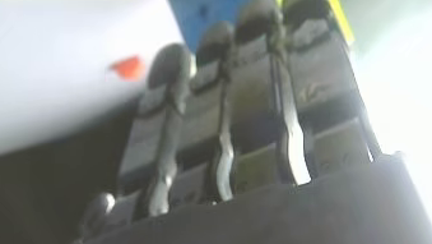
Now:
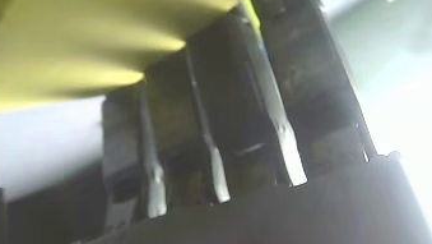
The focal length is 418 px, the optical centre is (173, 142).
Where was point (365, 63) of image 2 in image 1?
[376, 12]
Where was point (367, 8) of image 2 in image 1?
out of view
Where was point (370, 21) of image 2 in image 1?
out of view
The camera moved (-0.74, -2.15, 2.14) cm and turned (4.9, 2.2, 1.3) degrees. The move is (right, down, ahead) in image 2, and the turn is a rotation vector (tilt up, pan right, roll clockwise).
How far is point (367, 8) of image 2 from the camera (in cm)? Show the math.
In image 1: out of view, so can't triangulate
Depth: about 45.2 cm
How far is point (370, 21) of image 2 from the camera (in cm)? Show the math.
In image 1: out of view, so can't triangulate
Depth: about 45.6 cm
